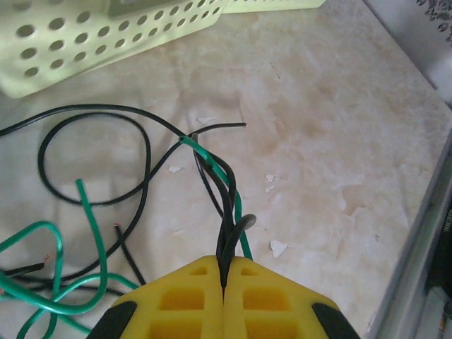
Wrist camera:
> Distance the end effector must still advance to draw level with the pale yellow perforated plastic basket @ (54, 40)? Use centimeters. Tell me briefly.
Still 8.7 cm.
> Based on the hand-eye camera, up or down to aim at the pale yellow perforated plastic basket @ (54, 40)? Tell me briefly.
Up, in its own frame.
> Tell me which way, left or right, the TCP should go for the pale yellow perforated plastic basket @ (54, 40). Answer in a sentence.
For the pale yellow perforated plastic basket @ (54, 40), it's left.
